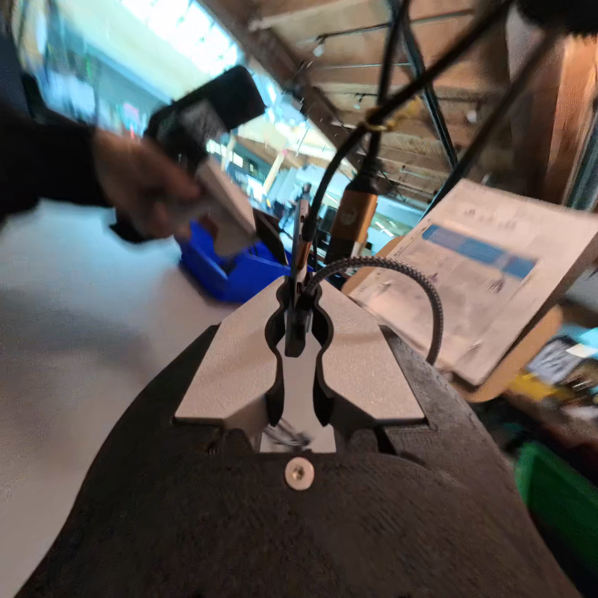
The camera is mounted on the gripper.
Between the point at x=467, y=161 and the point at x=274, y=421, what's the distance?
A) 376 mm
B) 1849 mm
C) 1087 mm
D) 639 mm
C) 1087 mm
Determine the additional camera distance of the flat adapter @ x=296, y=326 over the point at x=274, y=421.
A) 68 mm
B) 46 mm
B) 46 mm
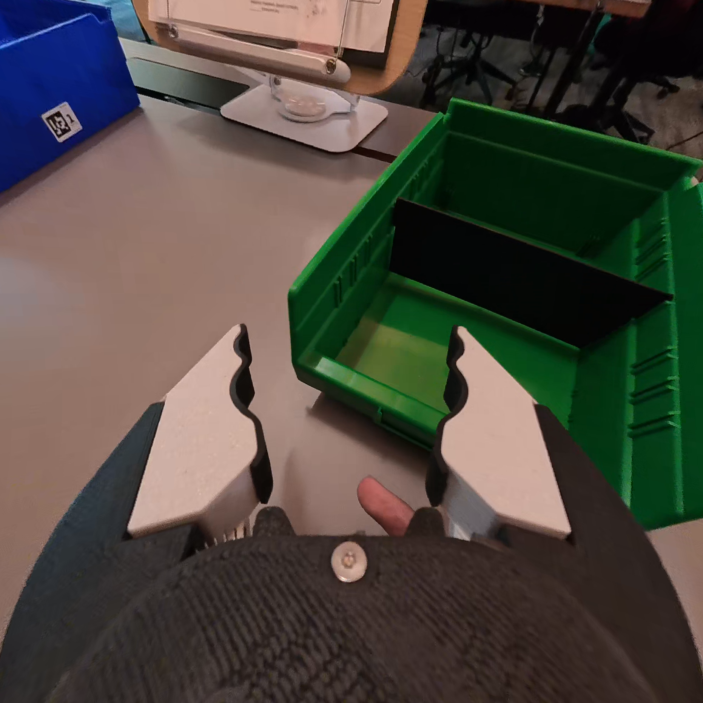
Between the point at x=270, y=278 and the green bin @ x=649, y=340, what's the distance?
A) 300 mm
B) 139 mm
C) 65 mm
A) 300 mm
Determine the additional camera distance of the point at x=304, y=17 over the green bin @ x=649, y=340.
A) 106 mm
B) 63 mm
A) 106 mm
